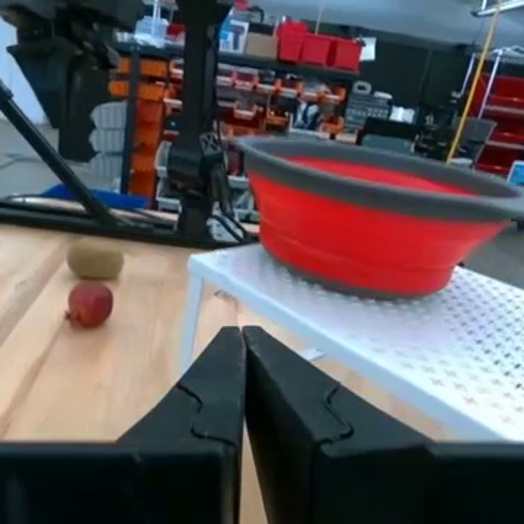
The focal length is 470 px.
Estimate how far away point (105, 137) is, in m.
2.749
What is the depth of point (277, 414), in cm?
7.4
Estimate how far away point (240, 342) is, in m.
0.095
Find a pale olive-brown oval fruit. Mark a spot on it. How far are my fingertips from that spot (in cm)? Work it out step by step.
Where the fingertips would meet: at (238, 344), depth: about 10.9 cm
Pale olive-brown oval fruit: at (95, 261), depth: about 59.8 cm
Forward = object depth - fingertip depth = 59.8 - 10.9 = 48.9 cm
Right of the fingertips: about -13.4 cm
Down from the fingertips: about -2.2 cm
Distance = sqrt(forward^2 + right^2 + down^2) = sqrt(48.9^2 + (-13.4)^2 + (-2.2)^2) = 50.8 cm
